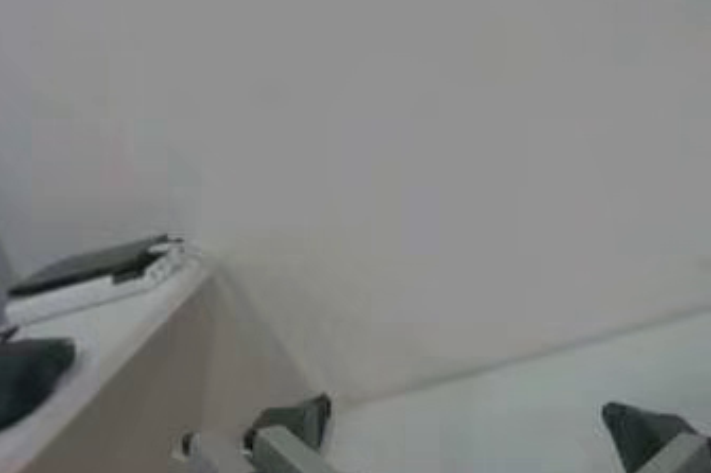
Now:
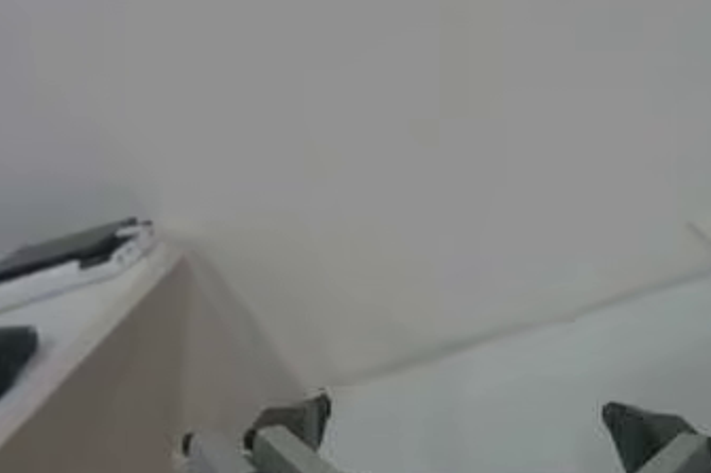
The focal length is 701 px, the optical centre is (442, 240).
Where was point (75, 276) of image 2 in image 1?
[109, 290]
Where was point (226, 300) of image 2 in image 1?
[251, 316]
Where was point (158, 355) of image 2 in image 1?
[183, 368]
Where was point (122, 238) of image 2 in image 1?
[154, 255]
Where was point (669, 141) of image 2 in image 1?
[688, 174]
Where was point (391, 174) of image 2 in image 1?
[416, 200]
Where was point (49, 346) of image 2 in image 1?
[86, 357]
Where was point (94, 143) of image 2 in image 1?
[131, 161]
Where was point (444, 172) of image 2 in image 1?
[468, 199]
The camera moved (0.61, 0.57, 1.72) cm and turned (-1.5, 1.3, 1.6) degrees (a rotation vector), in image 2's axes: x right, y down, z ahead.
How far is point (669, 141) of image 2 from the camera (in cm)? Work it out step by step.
Same point in image 1: (688, 174)
Lens distortion: small
Without the rotation = (688, 174) rotated by (1.5, -1.3, -1.6) degrees = (669, 149)
Shift in y = 149 − 141 = 8 px, too small to triangulate
Depth ≈ 62.8 cm
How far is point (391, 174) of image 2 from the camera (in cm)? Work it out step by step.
Same point in image 1: (416, 200)
Lens distortion: small
Without the rotation = (416, 200) rotated by (1.5, -1.3, -1.6) degrees = (399, 182)
Shift in x = 399 − 391 = 8 px, too small to triangulate
Depth ≈ 65.2 cm
